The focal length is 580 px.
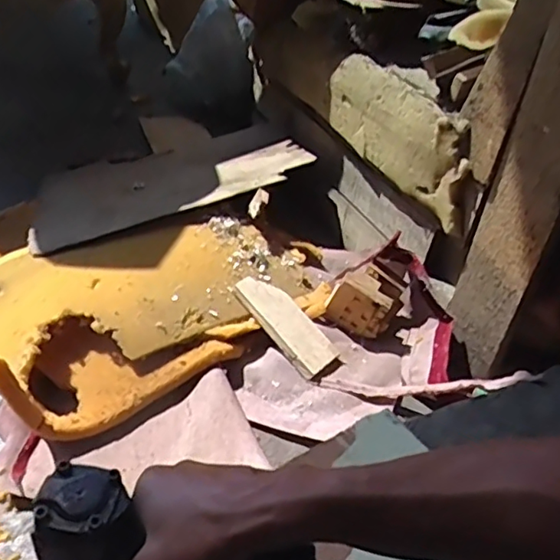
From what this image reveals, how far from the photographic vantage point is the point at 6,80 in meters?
1.473

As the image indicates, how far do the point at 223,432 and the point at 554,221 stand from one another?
46.0 cm

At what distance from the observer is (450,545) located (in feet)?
1.052

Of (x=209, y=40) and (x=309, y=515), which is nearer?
(x=309, y=515)

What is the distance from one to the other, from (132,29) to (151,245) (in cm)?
118.2

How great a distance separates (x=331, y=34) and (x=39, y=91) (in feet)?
2.751

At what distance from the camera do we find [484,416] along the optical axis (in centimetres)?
66.8

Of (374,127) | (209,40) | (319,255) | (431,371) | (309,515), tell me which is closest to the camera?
(309,515)

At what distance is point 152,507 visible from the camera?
0.348 metres

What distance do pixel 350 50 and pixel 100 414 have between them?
651 millimetres

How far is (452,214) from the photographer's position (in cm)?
78.8

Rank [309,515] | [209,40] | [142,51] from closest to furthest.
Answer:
[309,515] < [209,40] < [142,51]

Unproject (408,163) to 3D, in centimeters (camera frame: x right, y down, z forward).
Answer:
(18.4, -16.6, 82.8)

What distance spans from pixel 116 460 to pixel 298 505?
45.7 cm

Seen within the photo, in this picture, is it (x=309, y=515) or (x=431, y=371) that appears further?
(x=431, y=371)

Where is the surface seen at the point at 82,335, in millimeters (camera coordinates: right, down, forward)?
(-266, 75, 785)

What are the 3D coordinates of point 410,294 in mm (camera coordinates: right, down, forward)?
(201, 22, 890)

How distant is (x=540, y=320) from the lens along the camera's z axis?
787mm

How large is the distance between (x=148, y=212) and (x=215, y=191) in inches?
4.48

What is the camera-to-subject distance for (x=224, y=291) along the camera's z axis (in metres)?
0.860

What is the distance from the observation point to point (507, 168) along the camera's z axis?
0.697 meters

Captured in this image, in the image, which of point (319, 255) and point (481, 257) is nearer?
point (481, 257)

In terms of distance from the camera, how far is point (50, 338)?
0.769m
